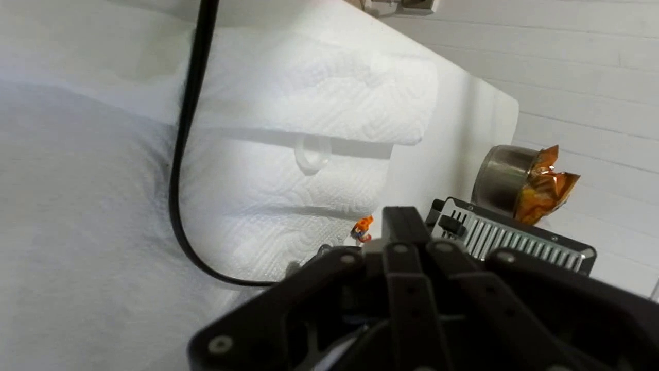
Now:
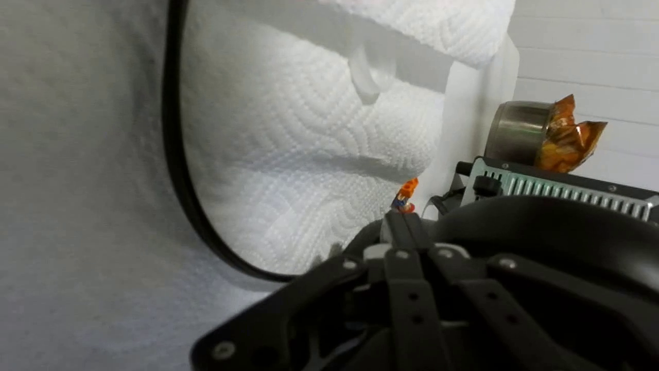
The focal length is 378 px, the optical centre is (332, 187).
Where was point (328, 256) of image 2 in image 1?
[285, 270]
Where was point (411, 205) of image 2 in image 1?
[368, 236]
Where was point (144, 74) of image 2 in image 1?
[161, 171]
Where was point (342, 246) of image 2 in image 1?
[299, 264]
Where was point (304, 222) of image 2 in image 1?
[263, 247]
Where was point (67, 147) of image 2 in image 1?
[120, 210]
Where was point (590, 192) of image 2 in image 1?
[536, 240]
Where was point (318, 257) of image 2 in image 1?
[277, 270]
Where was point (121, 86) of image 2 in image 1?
[149, 179]
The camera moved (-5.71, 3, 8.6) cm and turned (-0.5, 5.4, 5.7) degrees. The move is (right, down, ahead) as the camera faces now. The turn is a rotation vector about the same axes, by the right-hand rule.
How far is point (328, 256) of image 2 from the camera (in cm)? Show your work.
Match in image 1: (285, 270)
Lens distortion: small
With the camera's turn undone = (285, 270) rotated by (0.5, -5.4, -5.7) degrees = (257, 274)
Shift in x = 257 - 328 = -71 px
Pixels from centre = 257 - 332 = -75 px
Depth = (focal length * move right - pixels from centre * move ahead) / shift = (378 * (-5.71) - (-75) * 8.6) / (-71) = (-2158.38 - (-645)) / (-71) = -1513.38 / (-71) = 21.3 cm
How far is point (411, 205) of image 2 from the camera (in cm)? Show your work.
Match in image 1: (368, 236)
Lens distortion: small
With the camera's turn undone = (368, 236) rotated by (0.5, -5.4, -5.7) degrees = (337, 230)
Shift in x = 337 - 411 = -74 px
Pixels from centre = 337 - 332 = 5 px
Depth = (focal length * move right - pixels from centre * move ahead) / shift = (378 * (-5.71) - 5 * 8.6) / (-74) = (-2158.38 - 43) / (-74) = -2201.38 / (-74) = 29.7 cm
